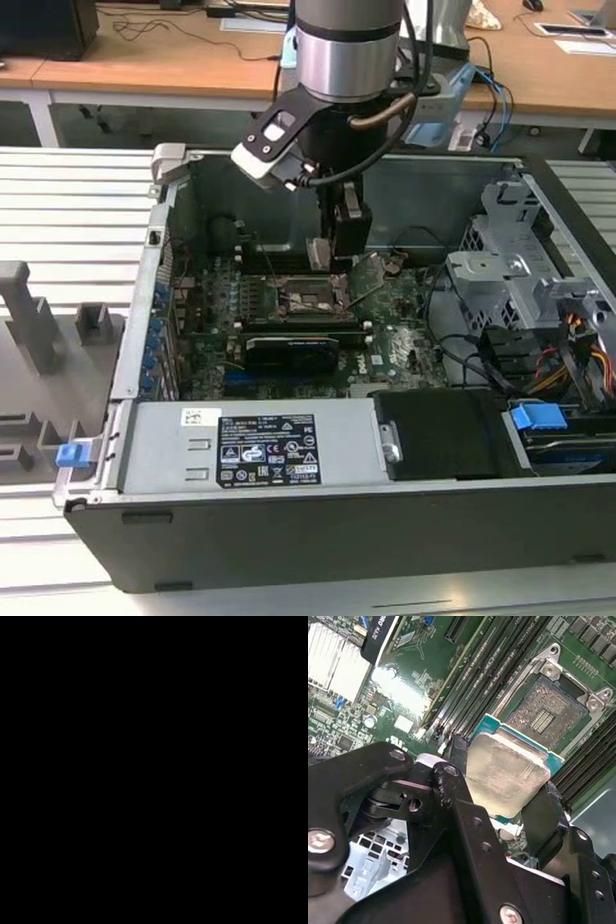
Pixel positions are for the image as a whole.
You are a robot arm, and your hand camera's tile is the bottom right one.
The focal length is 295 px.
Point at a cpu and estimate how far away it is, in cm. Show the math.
Pixel: (506, 773)
Opposite edges: (467, 751), (536, 792)
Span in pixels = √((536 - 467)² + (792 - 751)²) = 80 px
True span ≈ 4.1 cm
Depth = focal length × true span / span in pixels = 295 × 4.1 / 80 = 15.1 cm
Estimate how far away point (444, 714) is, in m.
0.241
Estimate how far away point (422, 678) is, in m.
0.228
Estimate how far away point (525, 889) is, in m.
0.081
